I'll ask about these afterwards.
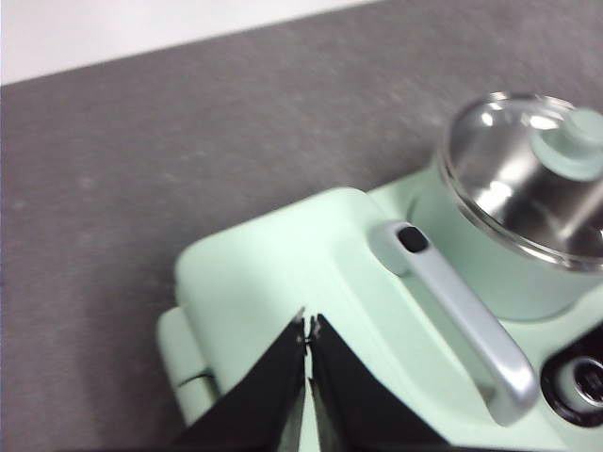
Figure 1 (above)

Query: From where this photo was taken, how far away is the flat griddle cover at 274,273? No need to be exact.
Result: About 300 millimetres
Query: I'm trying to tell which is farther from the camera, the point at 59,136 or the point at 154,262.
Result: The point at 59,136
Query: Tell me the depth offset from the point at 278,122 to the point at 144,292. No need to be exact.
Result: About -141 millimetres
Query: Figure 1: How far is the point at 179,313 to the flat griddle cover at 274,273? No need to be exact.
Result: About 69 millimetres
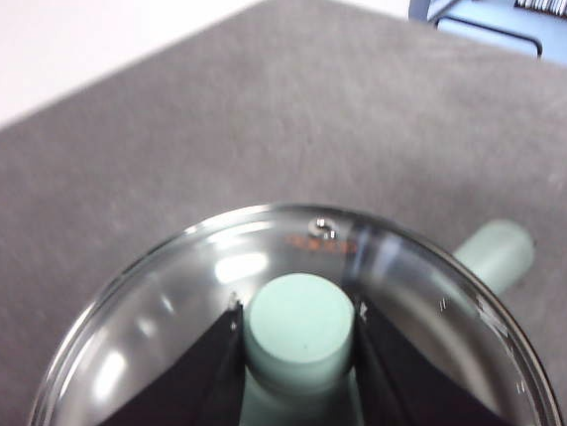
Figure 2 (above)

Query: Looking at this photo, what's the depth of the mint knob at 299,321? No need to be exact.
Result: About 113 millimetres
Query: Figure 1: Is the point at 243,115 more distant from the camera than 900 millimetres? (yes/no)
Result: No
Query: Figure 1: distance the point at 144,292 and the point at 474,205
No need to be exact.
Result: About 282 millimetres
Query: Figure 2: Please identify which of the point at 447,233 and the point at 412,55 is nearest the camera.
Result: The point at 447,233
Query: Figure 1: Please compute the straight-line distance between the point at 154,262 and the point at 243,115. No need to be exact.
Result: About 221 millimetres
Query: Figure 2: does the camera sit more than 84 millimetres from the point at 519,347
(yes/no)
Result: Yes
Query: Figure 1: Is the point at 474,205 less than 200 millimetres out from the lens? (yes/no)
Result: No
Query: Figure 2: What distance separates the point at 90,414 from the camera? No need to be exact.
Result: About 149 millimetres
